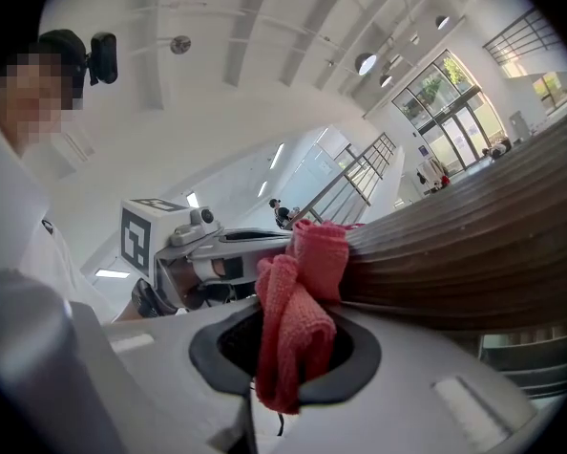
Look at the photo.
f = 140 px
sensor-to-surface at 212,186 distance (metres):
4.48
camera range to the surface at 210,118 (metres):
1.70
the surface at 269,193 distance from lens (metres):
7.35
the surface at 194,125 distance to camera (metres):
1.57
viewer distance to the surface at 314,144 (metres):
4.55
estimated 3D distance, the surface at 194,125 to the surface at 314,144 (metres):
4.05
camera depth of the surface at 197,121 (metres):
1.60
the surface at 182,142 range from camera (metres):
1.44
